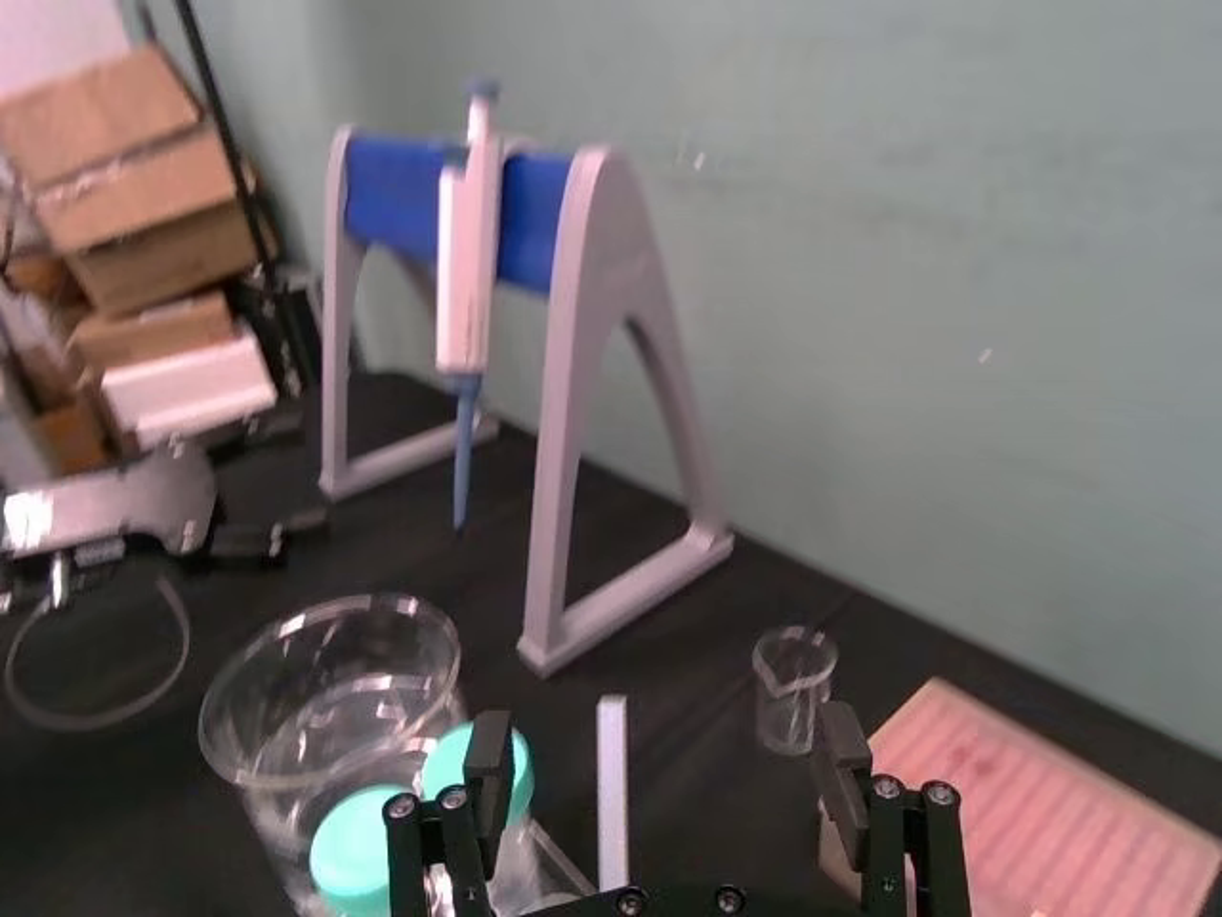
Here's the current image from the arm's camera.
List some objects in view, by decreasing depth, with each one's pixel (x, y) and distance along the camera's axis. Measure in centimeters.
brown cardboard box: [73, 434]; 194.8 cm
brown cardboard box: [46, 276]; 178.6 cm
white box: [199, 390]; 161.0 cm
brown cardboard box: [163, 262]; 159.9 cm
brown cardboard box: [100, 342]; 153.1 cm
brown cardboard box: [142, 190]; 150.8 cm
brown cardboard box: [54, 130]; 143.9 cm
small glass beaker: [793, 667]; 39.2 cm
tube with turquoise cap: [468, 226]; 39.1 cm
pipette stand: [577, 234]; 35.3 cm
small glass beaker: [331, 702]; 32.4 cm

